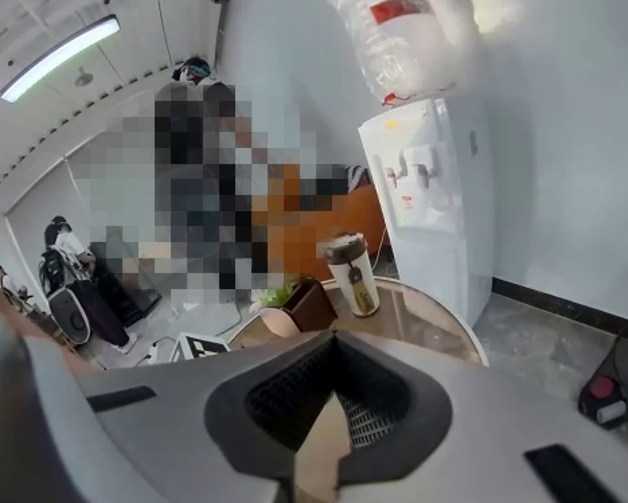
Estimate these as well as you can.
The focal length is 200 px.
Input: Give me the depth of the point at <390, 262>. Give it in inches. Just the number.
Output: 49.8
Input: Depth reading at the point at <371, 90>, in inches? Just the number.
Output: 19.9
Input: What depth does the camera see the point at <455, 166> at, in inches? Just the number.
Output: 14.8
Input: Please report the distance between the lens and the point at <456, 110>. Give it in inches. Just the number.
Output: 12.8
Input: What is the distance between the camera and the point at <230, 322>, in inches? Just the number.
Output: 59.0
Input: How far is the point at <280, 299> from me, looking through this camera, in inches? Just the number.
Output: 17.3
